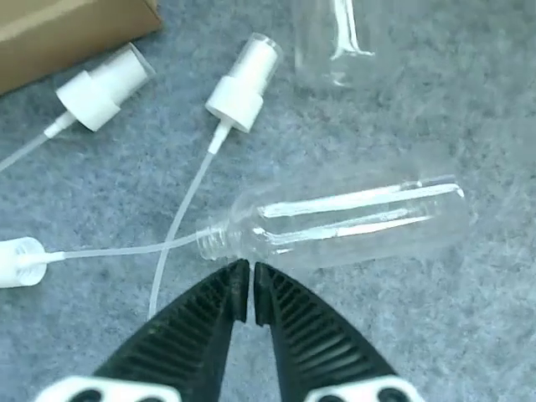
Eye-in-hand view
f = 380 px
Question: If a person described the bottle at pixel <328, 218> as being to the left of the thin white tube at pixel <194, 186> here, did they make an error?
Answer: Yes

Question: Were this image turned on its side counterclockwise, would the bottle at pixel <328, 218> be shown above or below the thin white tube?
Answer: Above

